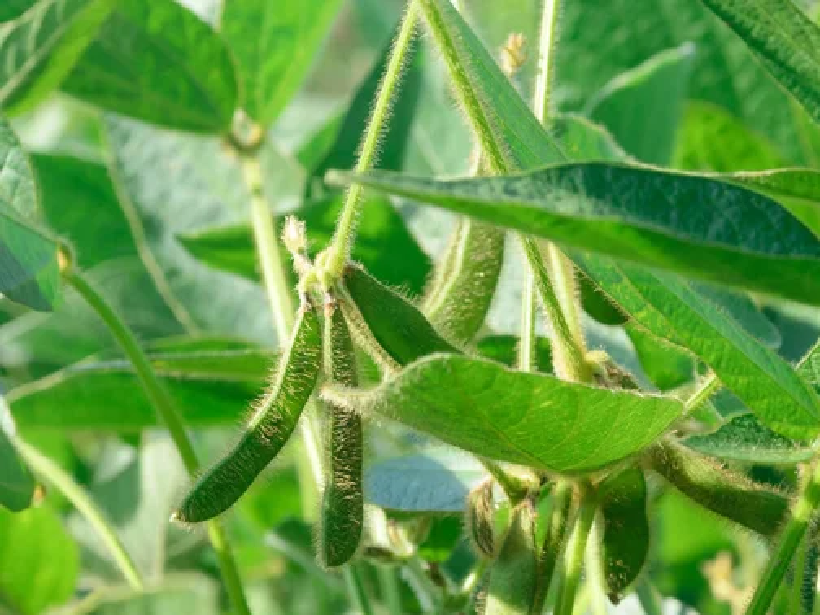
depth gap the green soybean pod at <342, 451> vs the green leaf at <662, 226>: 61mm.
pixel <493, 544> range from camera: 363mm.
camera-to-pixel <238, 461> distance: 348mm.
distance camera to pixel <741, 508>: 366mm.
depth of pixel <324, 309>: 341mm.
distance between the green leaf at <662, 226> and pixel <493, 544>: 98mm.
